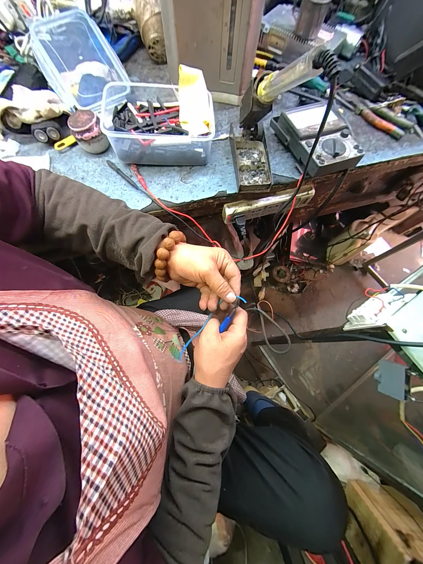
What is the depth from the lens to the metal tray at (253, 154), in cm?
40.4
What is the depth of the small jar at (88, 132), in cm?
38.8
